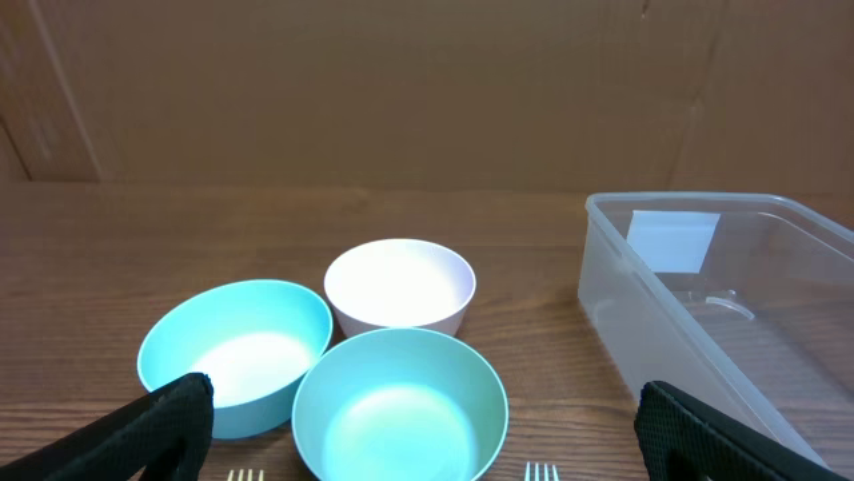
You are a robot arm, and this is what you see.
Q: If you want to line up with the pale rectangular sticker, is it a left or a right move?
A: Right
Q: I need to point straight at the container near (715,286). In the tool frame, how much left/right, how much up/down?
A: Right 277 mm / down 150 mm
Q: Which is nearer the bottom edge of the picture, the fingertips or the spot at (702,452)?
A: The spot at (702,452)
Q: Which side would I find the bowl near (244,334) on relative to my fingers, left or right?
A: Left
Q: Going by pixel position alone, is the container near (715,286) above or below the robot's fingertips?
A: Above
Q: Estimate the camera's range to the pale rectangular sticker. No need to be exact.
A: Roughly 387 mm
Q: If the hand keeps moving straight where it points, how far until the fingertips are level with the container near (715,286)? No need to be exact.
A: Roughly 285 mm
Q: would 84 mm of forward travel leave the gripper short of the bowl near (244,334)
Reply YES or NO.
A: YES
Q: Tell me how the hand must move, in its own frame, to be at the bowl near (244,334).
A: Left 143 mm / down 140 mm / forward 198 mm
